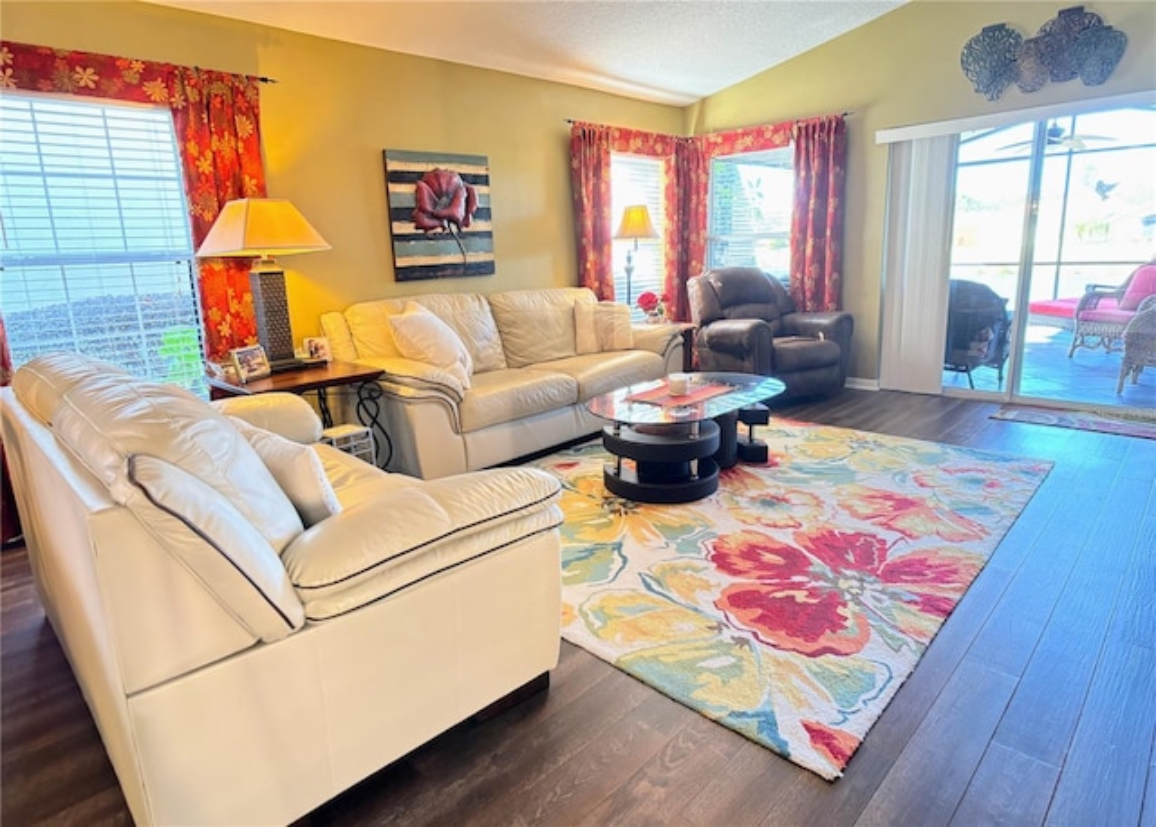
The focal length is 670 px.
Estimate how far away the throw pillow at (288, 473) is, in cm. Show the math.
Endpoints: (234, 417), (313, 525)
True size ≈ 32.1 cm
Size in the image = sqrt((313 - 234)^2 + (525 - 417)^2) = 134 px
Distance = focal length * true size / size in the image = 670 * 32.1 / 134 = 160.5 cm
